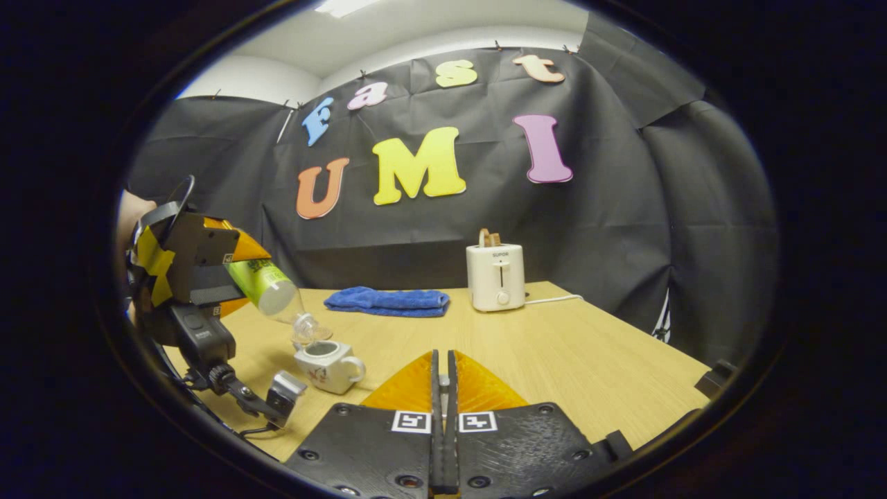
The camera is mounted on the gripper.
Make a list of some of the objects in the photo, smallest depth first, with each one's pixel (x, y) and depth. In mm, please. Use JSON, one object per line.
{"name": "white mug", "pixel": [330, 366], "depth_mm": 181}
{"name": "white toaster", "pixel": [496, 277], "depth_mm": 478}
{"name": "blue towel", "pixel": [411, 303], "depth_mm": 507}
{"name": "yellow letter M", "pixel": [435, 154], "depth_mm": 739}
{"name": "orange letter U", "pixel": [306, 208], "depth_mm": 880}

